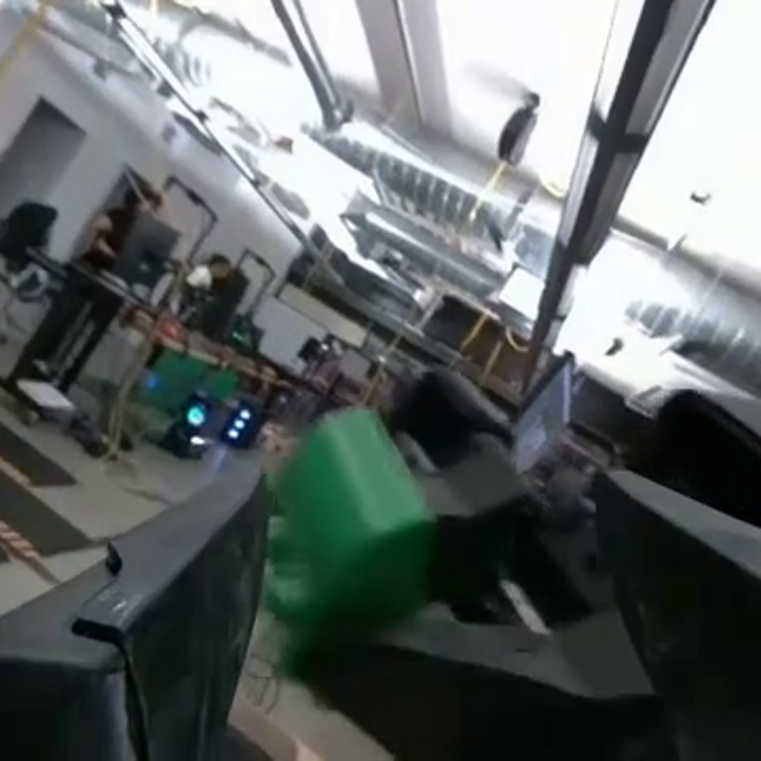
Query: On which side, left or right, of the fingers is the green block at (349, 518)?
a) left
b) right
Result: a) left
